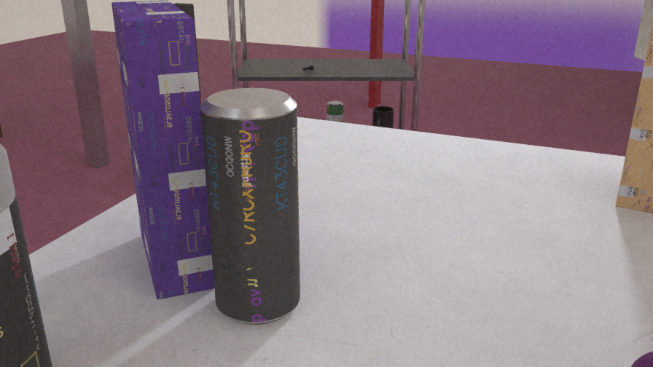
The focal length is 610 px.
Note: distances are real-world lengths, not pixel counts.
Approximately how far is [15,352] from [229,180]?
12.8 centimetres

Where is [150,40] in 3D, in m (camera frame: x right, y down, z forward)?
(-0.096, -0.078, 0.332)

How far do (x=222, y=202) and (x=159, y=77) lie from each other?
79 millimetres

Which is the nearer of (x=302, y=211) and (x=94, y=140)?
(x=302, y=211)

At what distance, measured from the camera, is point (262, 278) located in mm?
351

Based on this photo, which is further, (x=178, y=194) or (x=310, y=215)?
(x=310, y=215)

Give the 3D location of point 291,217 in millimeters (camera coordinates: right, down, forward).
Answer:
(-20, 19, 349)

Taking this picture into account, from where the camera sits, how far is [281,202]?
1.113ft

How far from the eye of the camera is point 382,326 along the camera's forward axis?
1.200 feet

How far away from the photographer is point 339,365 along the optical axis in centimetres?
33.3

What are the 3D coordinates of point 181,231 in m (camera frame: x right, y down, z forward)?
(-0.090, 0.030, 0.379)

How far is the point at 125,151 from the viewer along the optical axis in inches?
107.90

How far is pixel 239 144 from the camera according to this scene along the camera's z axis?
1.046ft

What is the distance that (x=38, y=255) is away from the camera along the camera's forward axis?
17.46 inches

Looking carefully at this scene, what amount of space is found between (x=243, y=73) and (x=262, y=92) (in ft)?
4.92

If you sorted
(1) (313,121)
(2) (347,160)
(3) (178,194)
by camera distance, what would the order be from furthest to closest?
(1) (313,121), (2) (347,160), (3) (178,194)

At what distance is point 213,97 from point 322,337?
0.494 ft

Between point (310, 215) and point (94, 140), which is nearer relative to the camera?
point (310, 215)

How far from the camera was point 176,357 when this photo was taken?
0.34m

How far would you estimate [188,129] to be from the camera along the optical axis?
0.36 meters

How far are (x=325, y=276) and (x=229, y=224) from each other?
10.4 centimetres

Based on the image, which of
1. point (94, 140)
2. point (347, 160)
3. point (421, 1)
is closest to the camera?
point (347, 160)

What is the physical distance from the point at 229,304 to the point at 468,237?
203 millimetres
